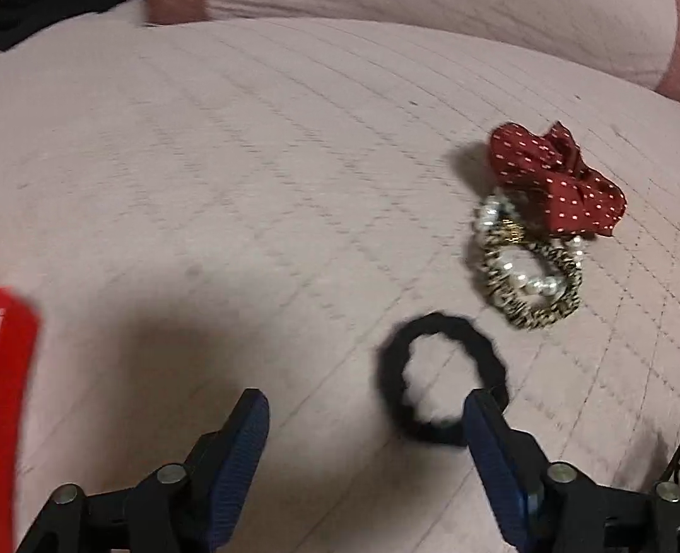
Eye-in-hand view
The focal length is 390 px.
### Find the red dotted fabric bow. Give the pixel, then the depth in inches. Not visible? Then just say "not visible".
(556, 180), 6.6 in

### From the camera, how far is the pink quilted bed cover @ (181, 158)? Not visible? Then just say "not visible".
8.3 in

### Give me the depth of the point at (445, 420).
5.7 in

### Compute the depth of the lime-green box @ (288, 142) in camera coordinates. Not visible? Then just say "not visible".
not visible

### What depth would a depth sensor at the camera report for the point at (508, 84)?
11.4 in

